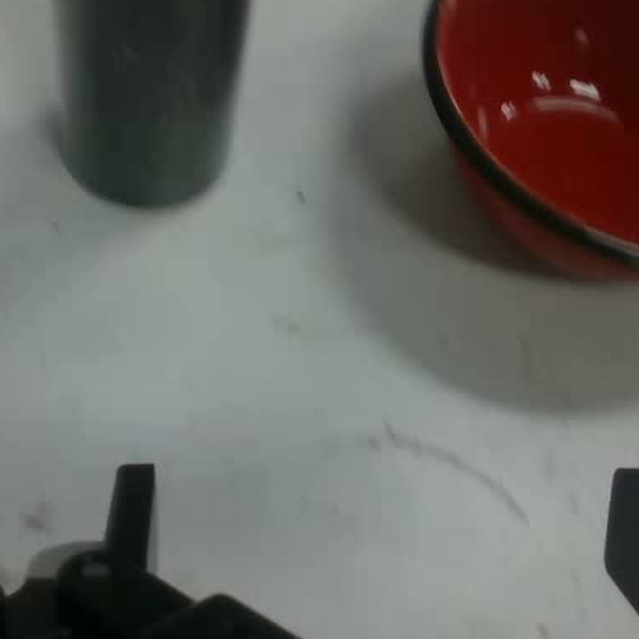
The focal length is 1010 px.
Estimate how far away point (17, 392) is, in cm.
33.2
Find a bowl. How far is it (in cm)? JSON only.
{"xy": [594, 95], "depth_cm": 40.6}
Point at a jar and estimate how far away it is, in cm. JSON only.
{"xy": [153, 51], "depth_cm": 30.3}
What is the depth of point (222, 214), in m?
0.373
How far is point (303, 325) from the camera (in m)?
0.353
